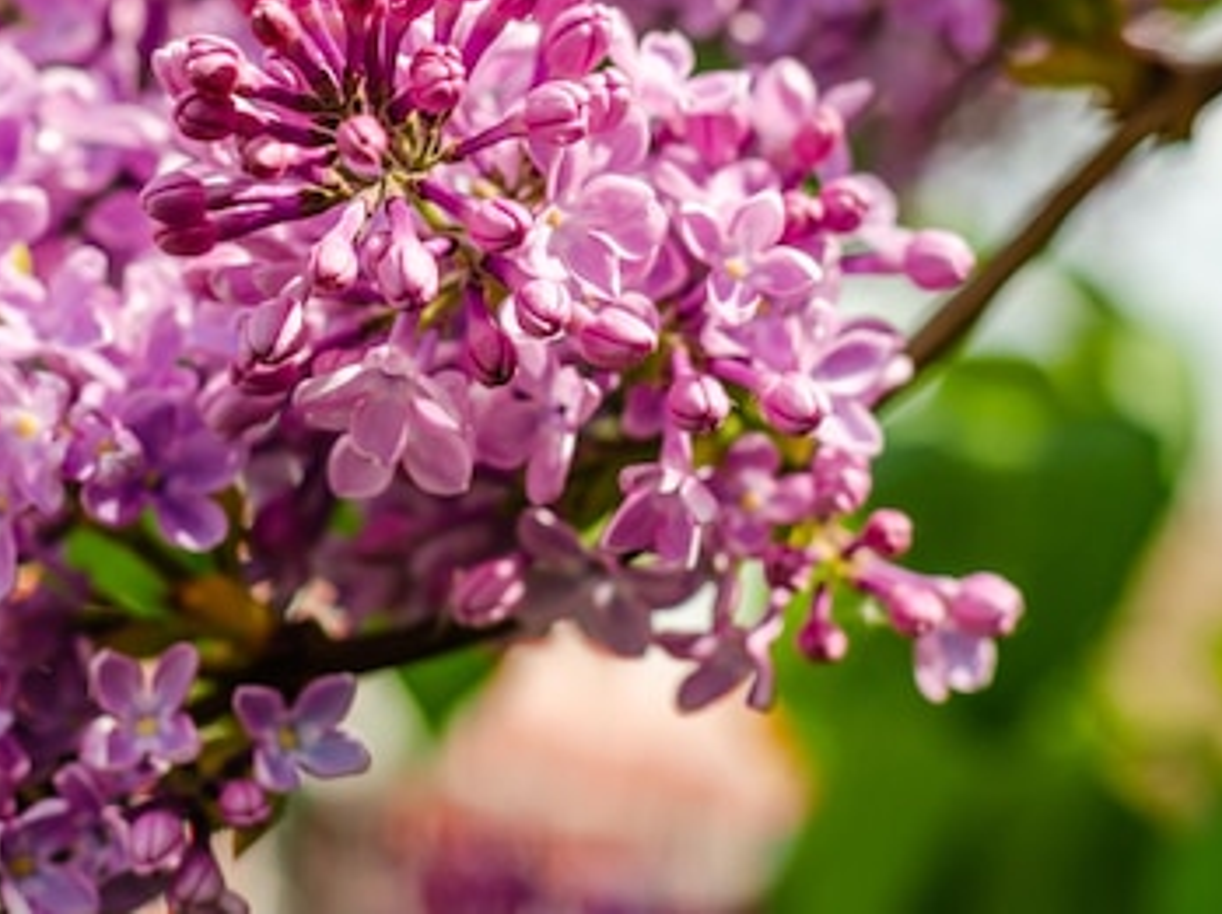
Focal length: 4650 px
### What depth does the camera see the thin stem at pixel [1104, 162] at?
43.7 centimetres

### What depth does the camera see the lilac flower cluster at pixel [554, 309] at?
34.7 centimetres

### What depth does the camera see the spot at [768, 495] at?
37.9 centimetres

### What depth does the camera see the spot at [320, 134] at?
35.0 centimetres

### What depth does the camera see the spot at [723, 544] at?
38.0 centimetres

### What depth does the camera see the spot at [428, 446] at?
35.7 centimetres

